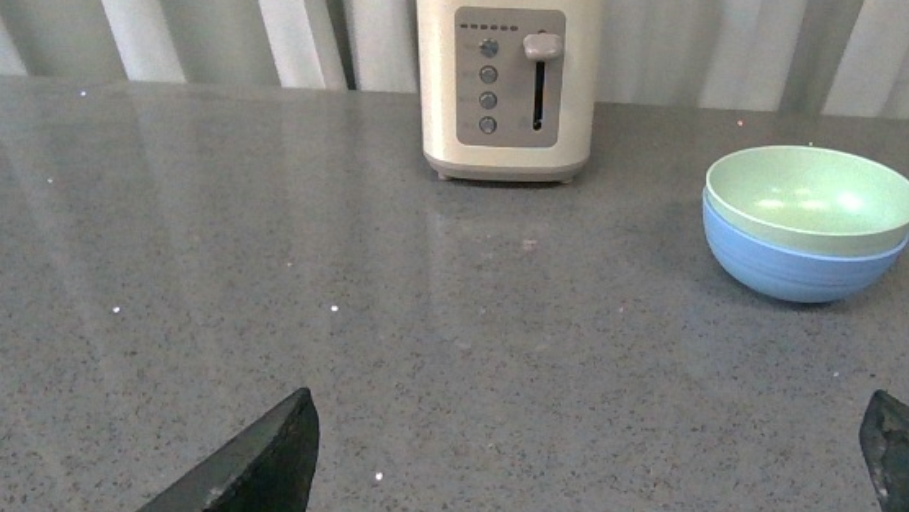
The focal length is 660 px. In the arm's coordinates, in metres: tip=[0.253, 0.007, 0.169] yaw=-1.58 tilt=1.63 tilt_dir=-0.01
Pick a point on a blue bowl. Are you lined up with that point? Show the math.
Blue bowl: pixel (782, 273)
Spot straight below the gripper: below the image
Gap right in the image ≈ 0.161 m
Gap up in the image ≈ 0.291 m
Image right, in the arm's axes = (cos(yaw), sin(yaw)) = (cos(-1.58), sin(-1.58)) = (-0.009, -1.000)
Image up, in the arm's axes = (-sin(yaw), cos(yaw)) = (1.000, -0.009)
Move = gap right × image right + gap up × image up = 0.161 × (-0.009, -1.000) + 0.291 × (1.000, -0.009) = (0.290, -0.164) m
New position = tip + move = (0.253, 0.007) + (0.290, -0.164) = (0.543, -0.157) m
Distance to move = √(0.290² + (-0.164)²) = 0.333 m
Lined up (within 0.02 m)? 0.333 ≥ 0.02, so no
